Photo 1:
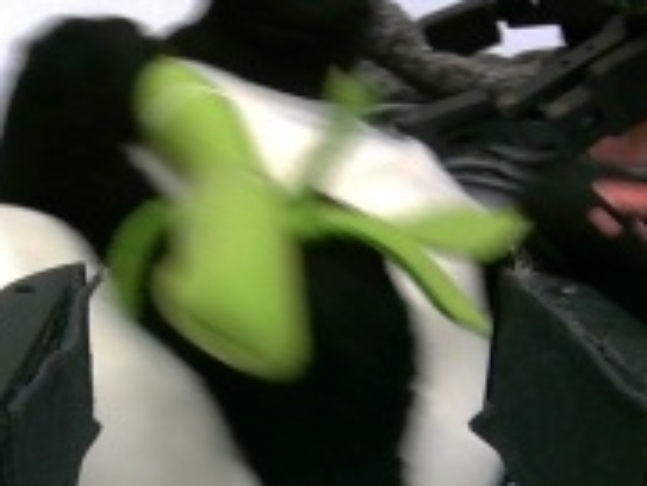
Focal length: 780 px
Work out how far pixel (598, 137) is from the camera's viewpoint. Roughly 29.0 cm.
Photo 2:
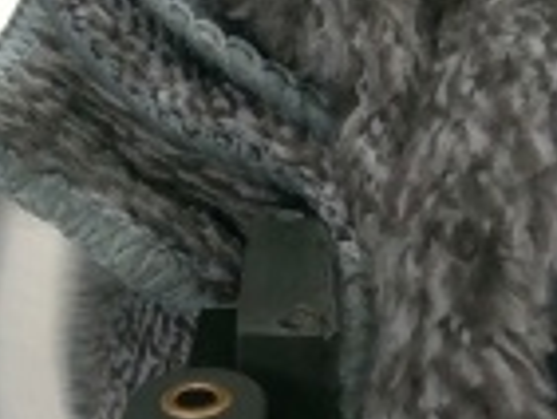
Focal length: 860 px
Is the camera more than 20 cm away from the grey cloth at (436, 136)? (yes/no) No.
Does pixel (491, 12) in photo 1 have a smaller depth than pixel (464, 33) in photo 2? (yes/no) No.
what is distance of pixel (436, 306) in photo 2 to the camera Roughly 7.4 cm.
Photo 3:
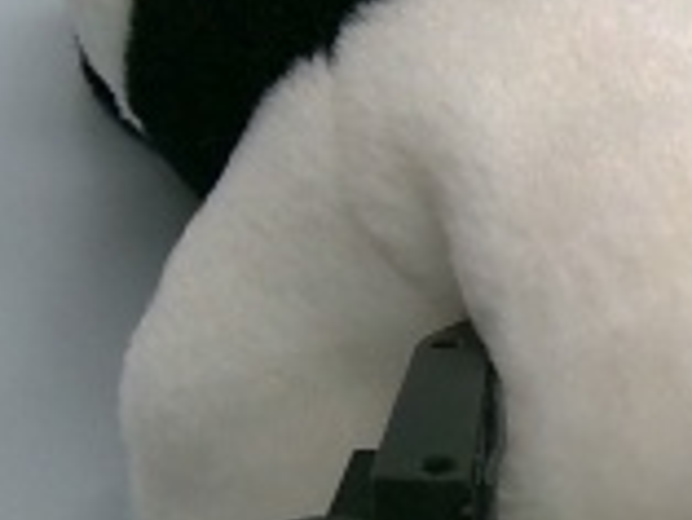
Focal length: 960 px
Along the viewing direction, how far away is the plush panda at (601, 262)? Roughly 8.4 cm.
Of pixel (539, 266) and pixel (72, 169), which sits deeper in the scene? Pixel (72, 169).
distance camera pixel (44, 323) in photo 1 Roughly 8.1 cm.
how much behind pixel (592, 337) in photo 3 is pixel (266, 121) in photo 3 Roughly 2.5 cm.
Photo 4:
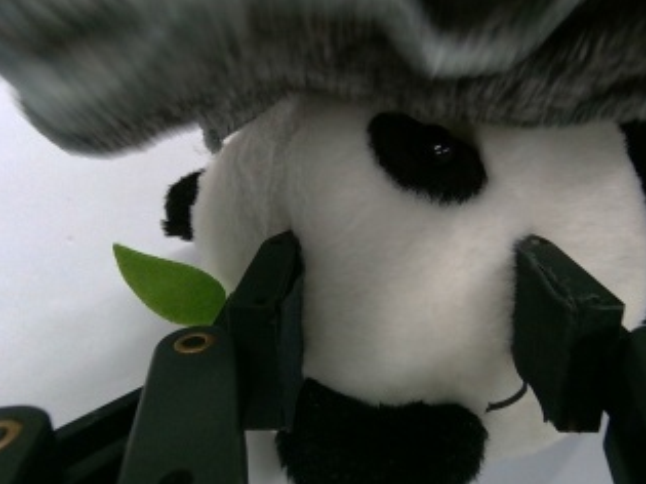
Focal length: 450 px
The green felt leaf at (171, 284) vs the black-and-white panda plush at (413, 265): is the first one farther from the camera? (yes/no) Yes.
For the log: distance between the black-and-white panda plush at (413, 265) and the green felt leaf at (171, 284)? Roughly 7.7 cm.
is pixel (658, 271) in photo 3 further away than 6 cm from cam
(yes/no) Yes.
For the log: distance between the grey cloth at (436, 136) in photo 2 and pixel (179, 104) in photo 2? Roughly 2.9 cm.
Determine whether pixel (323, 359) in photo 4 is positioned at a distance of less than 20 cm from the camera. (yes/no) Yes.
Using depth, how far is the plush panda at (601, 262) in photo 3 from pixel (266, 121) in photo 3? Roughly 4.2 cm.
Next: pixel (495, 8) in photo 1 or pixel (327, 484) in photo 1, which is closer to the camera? Pixel (327, 484) in photo 1.
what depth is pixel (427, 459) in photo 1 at Roughly 15.9 cm.
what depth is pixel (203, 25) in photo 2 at Roughly 9.2 cm.
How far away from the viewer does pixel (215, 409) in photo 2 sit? Roughly 7.0 cm.
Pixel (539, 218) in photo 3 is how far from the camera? Roughly 8.6 cm.
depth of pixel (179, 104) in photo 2 Roughly 9.5 cm.
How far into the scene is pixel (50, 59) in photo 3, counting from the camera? Roughly 23.2 cm.
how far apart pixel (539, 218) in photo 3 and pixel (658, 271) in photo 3 Roughly 1.2 cm.
